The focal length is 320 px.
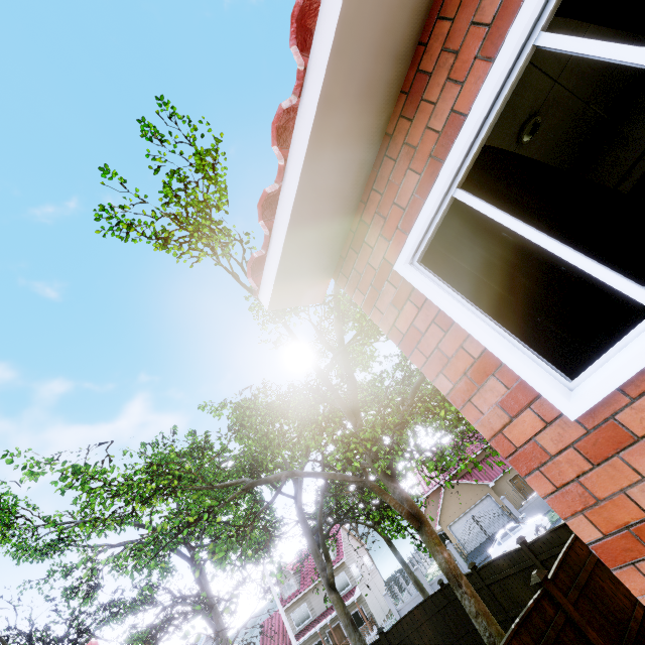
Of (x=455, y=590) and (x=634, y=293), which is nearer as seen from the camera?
(x=634, y=293)

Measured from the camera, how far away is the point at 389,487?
32.2 feet

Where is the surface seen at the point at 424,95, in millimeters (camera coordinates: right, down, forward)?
(642, -1426, 2023)

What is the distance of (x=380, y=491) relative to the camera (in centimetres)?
942

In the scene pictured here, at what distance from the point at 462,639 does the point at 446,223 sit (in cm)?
1750

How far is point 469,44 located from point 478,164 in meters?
0.61

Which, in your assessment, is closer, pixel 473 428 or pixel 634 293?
pixel 634 293

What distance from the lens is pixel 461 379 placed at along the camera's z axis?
6.95 ft

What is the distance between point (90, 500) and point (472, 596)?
922 cm

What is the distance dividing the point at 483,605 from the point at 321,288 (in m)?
9.57

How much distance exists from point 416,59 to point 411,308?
5.21 ft

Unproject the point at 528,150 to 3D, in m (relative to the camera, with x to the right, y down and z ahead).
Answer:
(2.29, -1.91, 3.58)

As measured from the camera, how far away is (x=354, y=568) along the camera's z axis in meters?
33.4

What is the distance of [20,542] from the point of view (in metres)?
20.8

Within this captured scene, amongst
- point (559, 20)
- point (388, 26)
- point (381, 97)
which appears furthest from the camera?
point (559, 20)

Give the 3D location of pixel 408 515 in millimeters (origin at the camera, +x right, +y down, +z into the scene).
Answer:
(2453, 5493, 9180)

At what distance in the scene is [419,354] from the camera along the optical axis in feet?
7.74

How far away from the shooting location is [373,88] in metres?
2.04

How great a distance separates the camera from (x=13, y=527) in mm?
22141

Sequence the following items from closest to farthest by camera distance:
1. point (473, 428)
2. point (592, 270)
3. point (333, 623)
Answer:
point (592, 270), point (473, 428), point (333, 623)

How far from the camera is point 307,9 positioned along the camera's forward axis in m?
1.91

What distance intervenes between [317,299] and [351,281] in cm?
46
